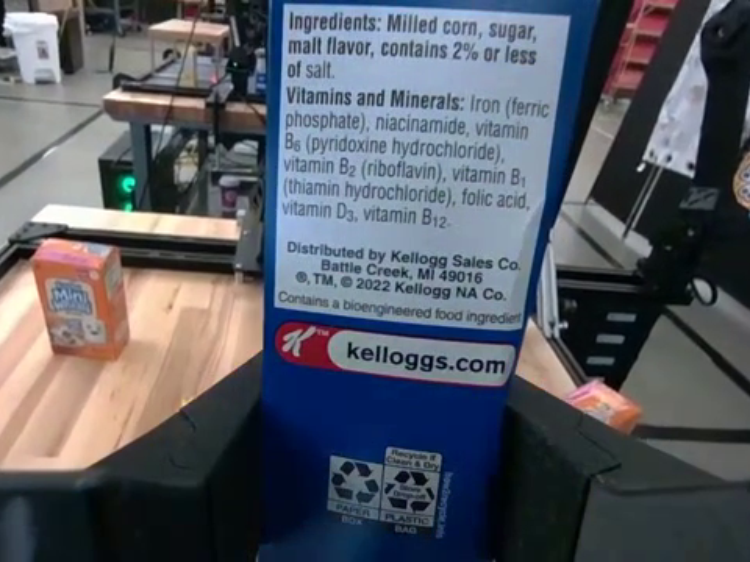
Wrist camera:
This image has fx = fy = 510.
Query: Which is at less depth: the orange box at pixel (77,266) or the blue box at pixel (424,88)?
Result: The blue box is closer.
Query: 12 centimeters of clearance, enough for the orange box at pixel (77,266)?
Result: Yes
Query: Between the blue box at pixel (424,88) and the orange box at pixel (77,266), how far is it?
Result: About 497 millimeters.
